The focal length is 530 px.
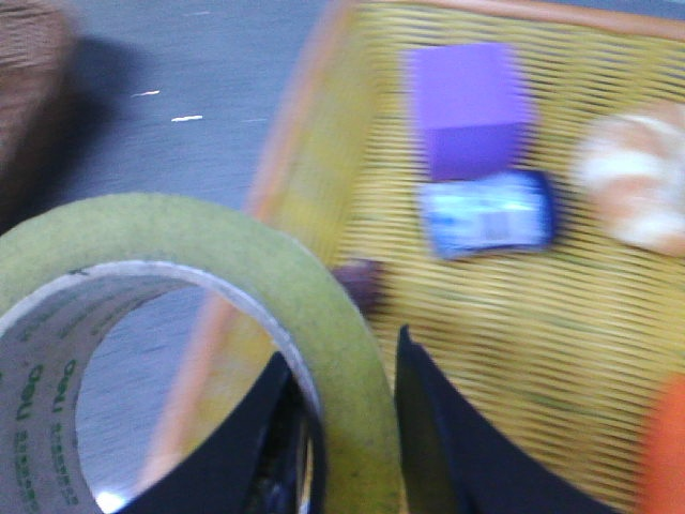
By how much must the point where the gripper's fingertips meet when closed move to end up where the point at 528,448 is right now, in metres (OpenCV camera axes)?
(0.099, 0.078, 0.171)

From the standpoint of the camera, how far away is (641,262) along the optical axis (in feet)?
1.068

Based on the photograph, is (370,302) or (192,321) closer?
(370,302)

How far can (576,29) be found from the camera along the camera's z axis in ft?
1.021

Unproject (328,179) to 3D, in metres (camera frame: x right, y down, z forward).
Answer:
(-0.007, -0.041, 0.329)

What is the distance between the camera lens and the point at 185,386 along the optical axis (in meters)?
0.261

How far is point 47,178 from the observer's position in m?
0.402

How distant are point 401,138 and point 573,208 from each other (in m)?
0.123

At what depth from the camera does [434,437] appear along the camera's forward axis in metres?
0.080

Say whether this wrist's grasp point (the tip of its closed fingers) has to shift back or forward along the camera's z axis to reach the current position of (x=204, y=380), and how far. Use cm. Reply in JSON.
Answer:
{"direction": "forward", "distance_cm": 14.6}

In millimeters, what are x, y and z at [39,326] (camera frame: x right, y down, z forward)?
(-57, 15, 101)

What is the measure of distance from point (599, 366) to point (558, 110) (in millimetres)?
168

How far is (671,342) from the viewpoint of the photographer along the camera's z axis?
0.997ft

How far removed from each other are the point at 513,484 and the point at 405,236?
0.928ft

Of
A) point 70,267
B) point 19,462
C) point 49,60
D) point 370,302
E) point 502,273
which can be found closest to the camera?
point 70,267

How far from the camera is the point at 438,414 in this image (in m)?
0.084

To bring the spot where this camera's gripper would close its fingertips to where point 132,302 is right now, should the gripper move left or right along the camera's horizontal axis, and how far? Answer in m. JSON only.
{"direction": "left", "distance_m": 0.053}

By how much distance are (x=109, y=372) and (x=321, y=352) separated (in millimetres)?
285

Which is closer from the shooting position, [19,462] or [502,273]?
[19,462]

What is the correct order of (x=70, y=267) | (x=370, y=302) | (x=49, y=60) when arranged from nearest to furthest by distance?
(x=70, y=267), (x=370, y=302), (x=49, y=60)

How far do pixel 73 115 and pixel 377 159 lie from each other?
0.810 ft

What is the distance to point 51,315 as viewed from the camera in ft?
0.334

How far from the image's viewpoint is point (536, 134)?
14.00 inches

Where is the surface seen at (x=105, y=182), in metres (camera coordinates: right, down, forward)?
(-0.175, -0.046, 0.397)

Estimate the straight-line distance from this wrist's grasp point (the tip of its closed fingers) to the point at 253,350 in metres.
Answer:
0.179

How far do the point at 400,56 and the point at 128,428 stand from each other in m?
0.290

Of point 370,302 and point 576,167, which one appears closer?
point 370,302
